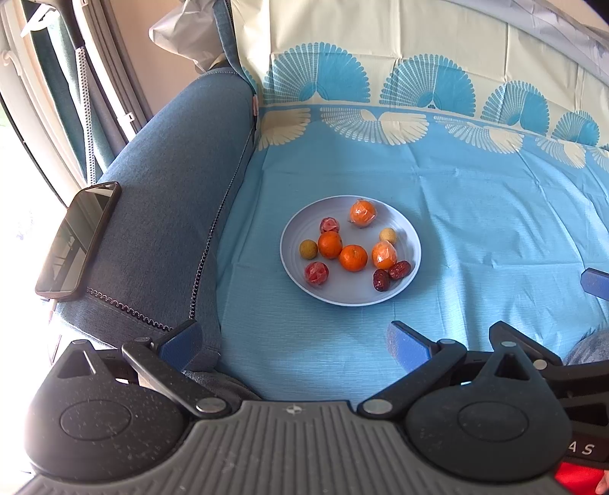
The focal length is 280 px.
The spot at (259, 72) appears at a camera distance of 0.585 m.
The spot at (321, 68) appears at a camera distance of 0.576 m.
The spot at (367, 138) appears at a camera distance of 0.589 m.
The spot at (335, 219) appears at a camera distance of 0.416 m.
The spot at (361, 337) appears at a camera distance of 0.330 m.
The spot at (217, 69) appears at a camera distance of 0.614 m.
